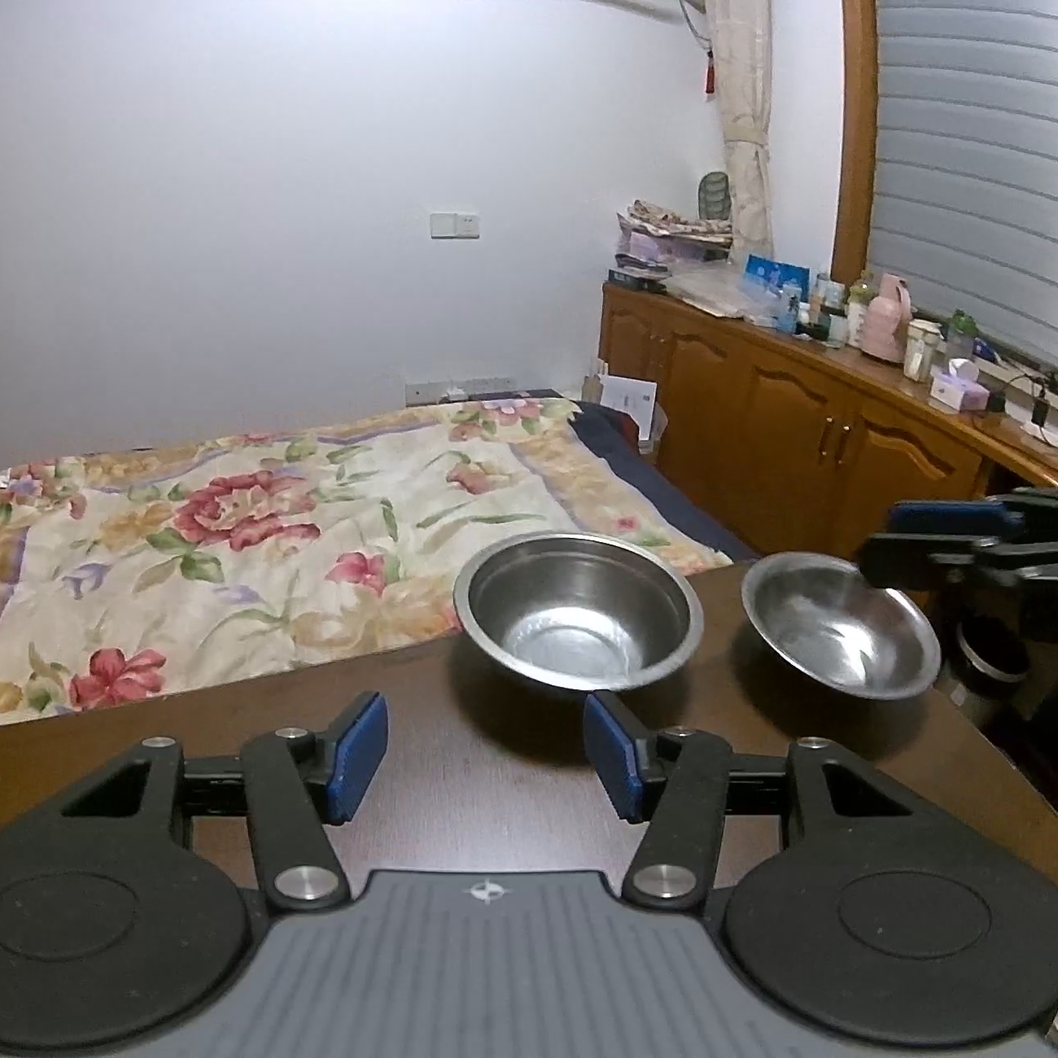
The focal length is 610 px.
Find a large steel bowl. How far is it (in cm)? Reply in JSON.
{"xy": [572, 611], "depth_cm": 35.6}
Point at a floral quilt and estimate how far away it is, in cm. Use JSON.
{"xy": [98, 582], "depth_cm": 79.0}
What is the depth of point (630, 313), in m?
1.983
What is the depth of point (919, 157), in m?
1.122
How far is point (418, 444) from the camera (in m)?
1.235
